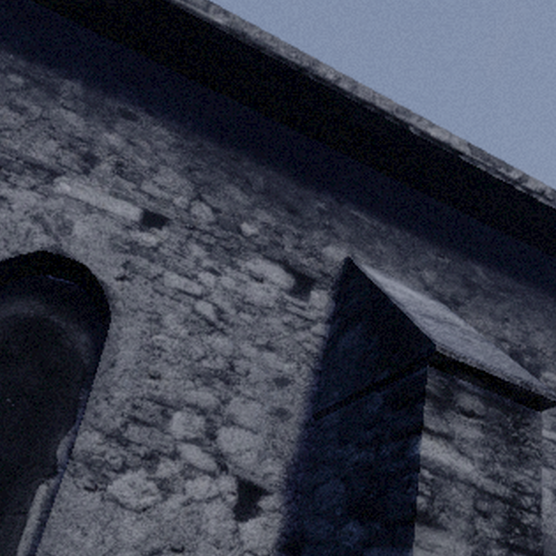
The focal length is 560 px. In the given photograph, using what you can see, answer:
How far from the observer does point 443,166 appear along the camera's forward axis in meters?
4.43

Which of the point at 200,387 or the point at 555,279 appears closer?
the point at 200,387

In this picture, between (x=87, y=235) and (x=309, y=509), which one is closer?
(x=309, y=509)

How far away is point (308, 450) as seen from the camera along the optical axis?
342 centimetres

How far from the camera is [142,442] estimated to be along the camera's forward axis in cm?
305

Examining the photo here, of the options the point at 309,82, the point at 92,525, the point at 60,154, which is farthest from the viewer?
the point at 309,82

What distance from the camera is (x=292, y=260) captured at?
13.2 feet

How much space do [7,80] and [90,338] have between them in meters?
1.79

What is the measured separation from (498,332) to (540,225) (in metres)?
0.96

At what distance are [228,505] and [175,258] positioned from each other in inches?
62.3

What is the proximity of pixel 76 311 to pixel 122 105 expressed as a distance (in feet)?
4.95

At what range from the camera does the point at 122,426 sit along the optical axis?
305cm

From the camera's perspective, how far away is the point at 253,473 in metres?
3.22

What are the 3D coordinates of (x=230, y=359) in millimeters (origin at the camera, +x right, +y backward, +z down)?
(-305, -3495, 519)

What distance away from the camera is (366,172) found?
4.69 metres

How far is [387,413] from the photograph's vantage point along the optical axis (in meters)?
2.73

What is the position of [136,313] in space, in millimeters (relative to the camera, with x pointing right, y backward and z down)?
(-867, -3391, 225)

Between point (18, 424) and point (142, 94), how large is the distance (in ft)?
8.01

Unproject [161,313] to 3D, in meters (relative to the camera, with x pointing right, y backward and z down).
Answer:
(-0.73, -3.45, 0.23)

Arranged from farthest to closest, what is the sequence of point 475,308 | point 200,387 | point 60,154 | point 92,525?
point 475,308, point 60,154, point 200,387, point 92,525

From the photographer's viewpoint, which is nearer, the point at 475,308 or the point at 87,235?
the point at 87,235

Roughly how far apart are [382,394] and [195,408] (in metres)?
1.11

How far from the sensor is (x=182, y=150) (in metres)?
4.08
